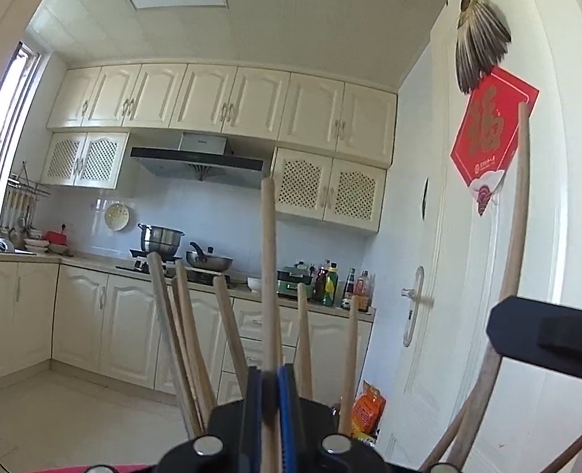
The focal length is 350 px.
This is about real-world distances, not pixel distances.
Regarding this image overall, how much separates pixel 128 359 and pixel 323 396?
1227mm

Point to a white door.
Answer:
(564, 227)

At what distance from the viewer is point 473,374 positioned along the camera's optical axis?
599 millimetres

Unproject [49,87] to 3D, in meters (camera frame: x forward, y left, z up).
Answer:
(2.081, 1.837, 1.269)

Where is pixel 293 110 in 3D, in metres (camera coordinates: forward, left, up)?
(2.224, -0.027, 0.843)

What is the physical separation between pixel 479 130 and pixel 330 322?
1.435 m

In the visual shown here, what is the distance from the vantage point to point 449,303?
0.802 meters

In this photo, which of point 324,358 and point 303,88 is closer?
point 324,358

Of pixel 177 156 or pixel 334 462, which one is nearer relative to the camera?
pixel 334 462

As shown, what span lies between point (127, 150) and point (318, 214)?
1446 millimetres

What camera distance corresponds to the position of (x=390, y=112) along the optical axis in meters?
2.243

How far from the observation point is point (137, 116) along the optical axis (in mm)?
2205

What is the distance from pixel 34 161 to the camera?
2133mm

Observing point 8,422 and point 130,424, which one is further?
point 130,424

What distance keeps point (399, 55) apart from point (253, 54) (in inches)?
37.20

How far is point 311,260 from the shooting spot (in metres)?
2.412

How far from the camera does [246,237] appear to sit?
8.059 feet

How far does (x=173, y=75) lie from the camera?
2232 mm
